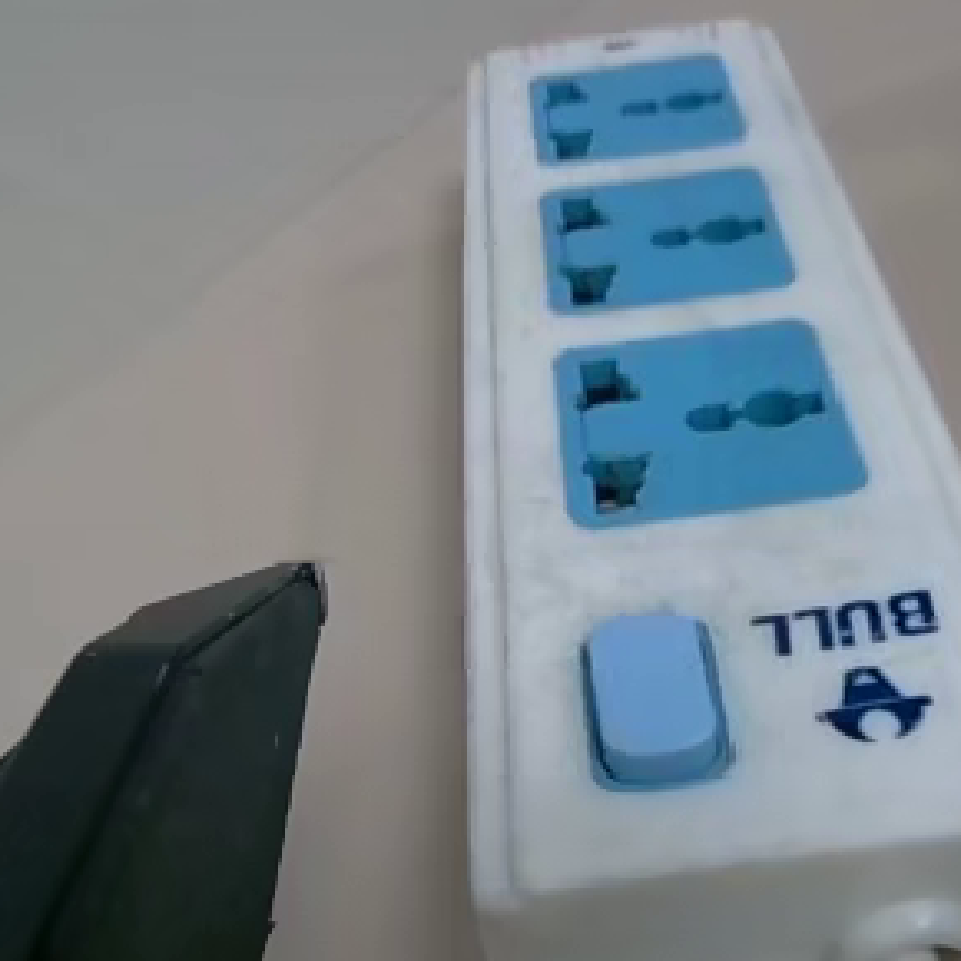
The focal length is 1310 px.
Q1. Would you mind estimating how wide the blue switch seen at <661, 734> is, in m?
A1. About 0.013 m

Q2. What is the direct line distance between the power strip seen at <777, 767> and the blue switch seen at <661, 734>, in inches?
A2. About 0.5 in

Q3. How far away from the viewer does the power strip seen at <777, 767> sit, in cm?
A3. About 12.5 cm

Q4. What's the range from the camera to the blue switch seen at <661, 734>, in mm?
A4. About 125 mm

